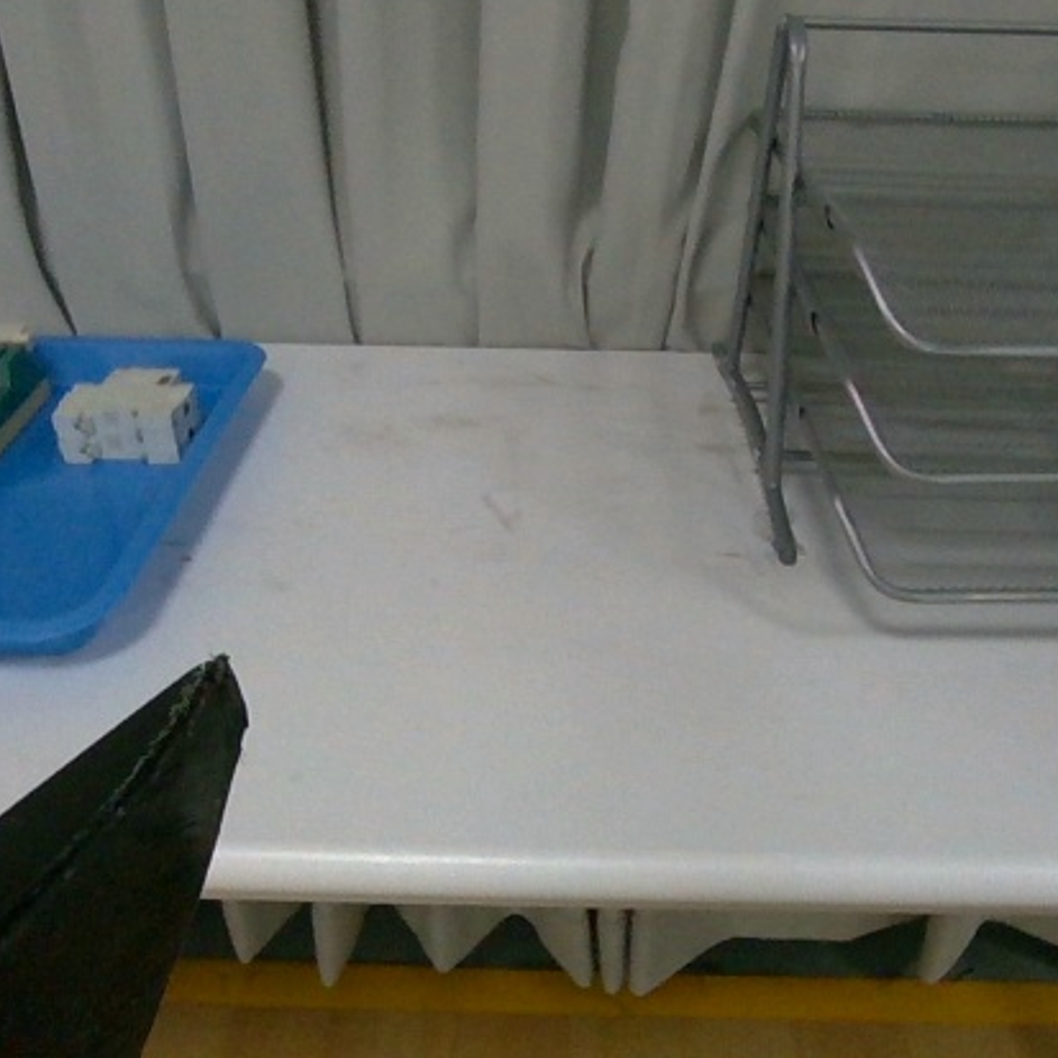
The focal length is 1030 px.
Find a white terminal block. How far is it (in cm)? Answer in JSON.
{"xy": [142, 416], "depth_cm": 61.6}
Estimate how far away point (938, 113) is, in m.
0.643
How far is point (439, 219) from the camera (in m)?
0.707
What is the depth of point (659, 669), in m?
0.481
